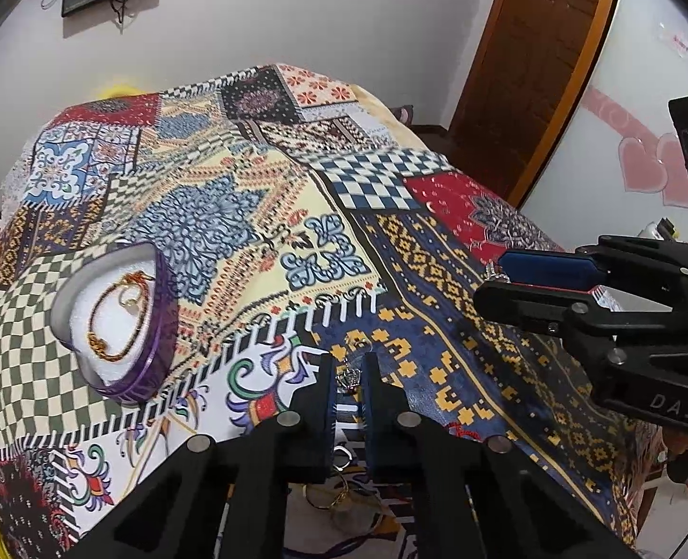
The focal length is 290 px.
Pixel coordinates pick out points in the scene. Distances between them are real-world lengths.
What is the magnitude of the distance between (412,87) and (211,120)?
1596 millimetres

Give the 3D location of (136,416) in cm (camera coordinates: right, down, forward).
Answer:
(-12.7, 8.1, 13.0)

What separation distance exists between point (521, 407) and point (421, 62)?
197.6 centimetres

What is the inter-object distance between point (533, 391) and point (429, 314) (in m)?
0.075

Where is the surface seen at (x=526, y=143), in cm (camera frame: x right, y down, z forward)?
(107.8, -82.4, 136.4)

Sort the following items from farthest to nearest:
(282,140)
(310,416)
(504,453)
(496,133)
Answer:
1. (496,133)
2. (282,140)
3. (310,416)
4. (504,453)

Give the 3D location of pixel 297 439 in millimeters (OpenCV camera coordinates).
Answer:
(-13, 45, 73)

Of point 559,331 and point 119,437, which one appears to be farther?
point 119,437

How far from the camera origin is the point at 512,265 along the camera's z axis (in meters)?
0.135

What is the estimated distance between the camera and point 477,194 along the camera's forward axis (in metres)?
0.285

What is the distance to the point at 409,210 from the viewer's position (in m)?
0.249

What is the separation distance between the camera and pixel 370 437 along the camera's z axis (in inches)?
2.98

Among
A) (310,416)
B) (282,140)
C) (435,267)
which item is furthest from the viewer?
(282,140)

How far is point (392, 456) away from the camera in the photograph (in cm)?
6.8

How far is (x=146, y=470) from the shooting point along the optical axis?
0.356ft

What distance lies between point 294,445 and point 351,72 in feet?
5.579

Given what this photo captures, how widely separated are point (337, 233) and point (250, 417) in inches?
4.90

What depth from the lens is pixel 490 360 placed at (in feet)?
0.464

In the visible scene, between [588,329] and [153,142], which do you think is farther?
[153,142]

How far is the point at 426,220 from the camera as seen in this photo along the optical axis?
242 mm

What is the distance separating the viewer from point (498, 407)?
4.82 inches

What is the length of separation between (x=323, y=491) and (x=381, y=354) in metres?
0.072
